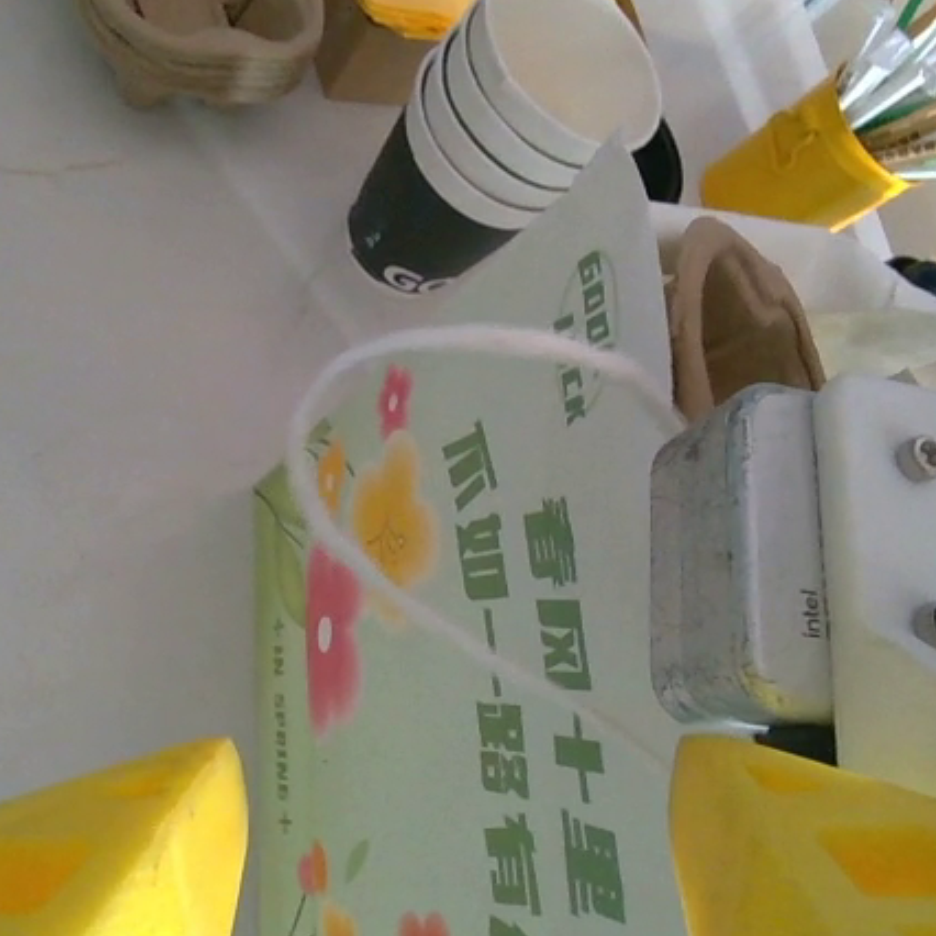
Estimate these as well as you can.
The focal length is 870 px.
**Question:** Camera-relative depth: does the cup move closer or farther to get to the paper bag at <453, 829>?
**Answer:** Closer

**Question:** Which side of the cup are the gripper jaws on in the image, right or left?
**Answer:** Left

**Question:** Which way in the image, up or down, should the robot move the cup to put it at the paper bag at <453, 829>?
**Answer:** Down

